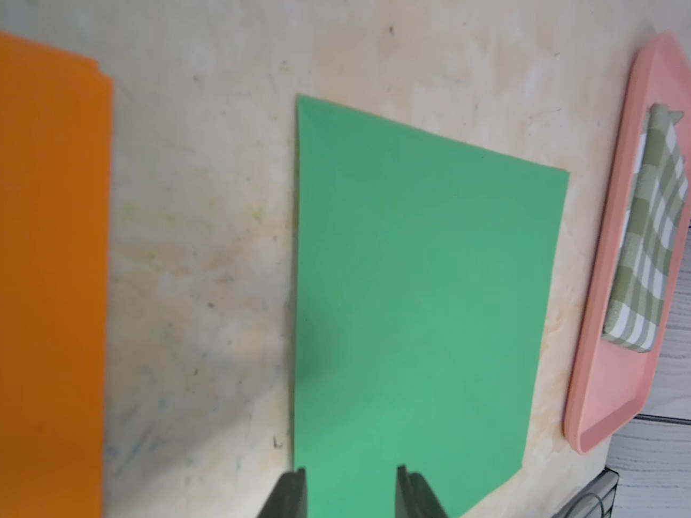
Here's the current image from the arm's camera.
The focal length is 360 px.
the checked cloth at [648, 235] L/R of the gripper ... Right
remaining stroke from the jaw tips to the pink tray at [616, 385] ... 0.196m
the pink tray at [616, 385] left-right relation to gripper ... Right
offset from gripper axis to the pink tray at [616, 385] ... Right by 0.263m; down by 0.152m
